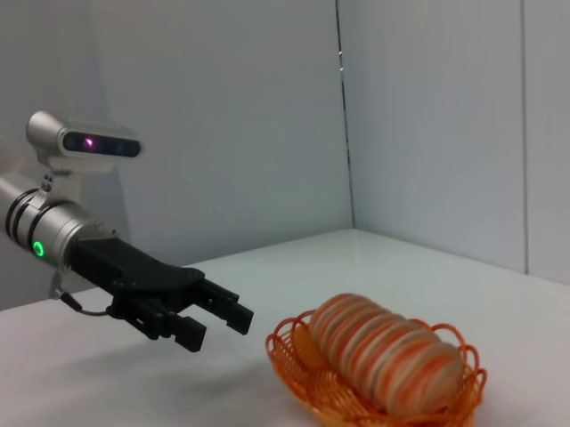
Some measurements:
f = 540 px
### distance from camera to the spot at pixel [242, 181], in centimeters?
Its depth is about 95.2 centimeters.

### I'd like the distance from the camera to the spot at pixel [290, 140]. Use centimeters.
It's 97.6 centimeters away.

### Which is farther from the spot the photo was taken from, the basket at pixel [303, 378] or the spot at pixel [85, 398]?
Farther: the spot at pixel [85, 398]

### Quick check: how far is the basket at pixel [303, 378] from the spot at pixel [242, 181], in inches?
About 22.3 inches, straight-line.

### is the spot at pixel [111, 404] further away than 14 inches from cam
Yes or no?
Yes.

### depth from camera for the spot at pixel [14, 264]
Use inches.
Close to 49.5 inches.

